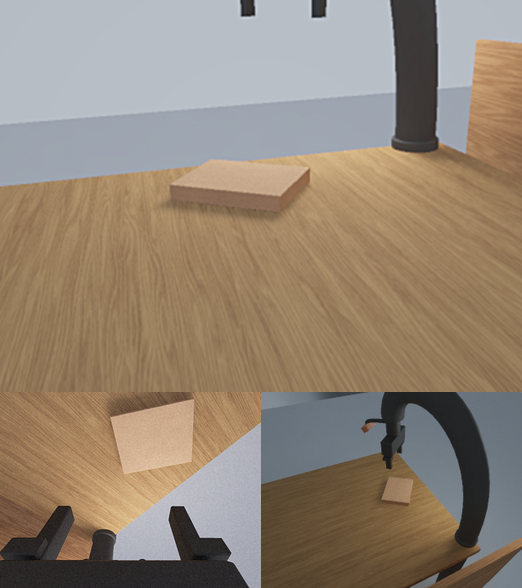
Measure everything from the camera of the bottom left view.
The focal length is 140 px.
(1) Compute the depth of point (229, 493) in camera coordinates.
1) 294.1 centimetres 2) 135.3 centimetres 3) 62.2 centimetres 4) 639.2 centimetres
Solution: 2) 135.3 centimetres
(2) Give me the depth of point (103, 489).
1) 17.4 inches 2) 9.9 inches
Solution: 1) 17.4 inches
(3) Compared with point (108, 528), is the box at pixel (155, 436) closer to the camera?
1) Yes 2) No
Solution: 1) Yes
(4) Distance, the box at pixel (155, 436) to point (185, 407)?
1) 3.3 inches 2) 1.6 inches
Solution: 1) 3.3 inches
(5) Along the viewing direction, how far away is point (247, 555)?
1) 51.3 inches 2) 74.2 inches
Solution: 2) 74.2 inches
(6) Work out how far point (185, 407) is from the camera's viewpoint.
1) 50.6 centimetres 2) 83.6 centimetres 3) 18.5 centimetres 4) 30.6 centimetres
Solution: 4) 30.6 centimetres
